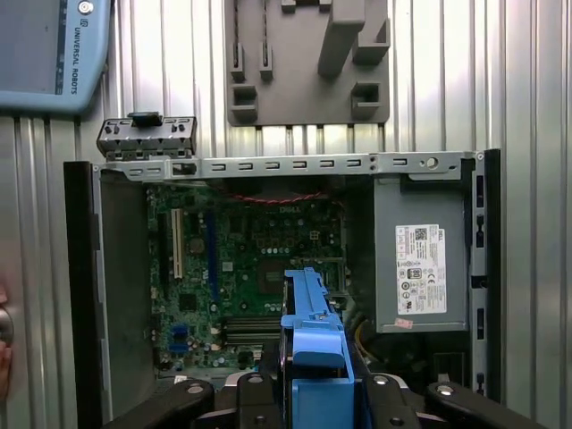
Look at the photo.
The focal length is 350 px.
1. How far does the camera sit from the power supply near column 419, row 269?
305 mm
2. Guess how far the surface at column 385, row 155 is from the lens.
287 mm
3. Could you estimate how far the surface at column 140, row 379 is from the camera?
415 mm
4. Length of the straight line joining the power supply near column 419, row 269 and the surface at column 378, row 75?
271 mm
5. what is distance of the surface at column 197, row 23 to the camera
456 mm
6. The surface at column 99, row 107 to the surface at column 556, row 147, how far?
602 mm
